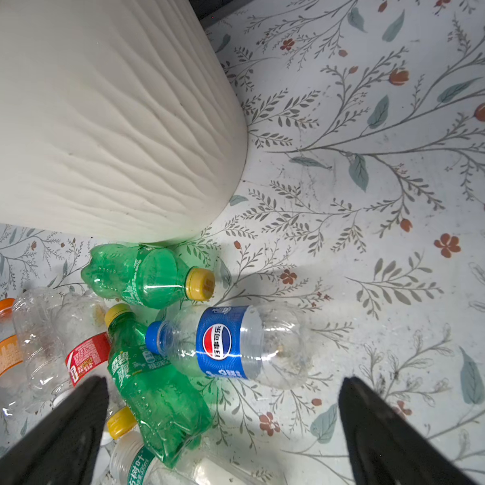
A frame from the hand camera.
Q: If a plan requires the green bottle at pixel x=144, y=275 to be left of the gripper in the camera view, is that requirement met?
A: Yes
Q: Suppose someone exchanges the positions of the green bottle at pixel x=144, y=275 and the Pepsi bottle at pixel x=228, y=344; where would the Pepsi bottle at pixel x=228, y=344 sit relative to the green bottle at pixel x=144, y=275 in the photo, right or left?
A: Left
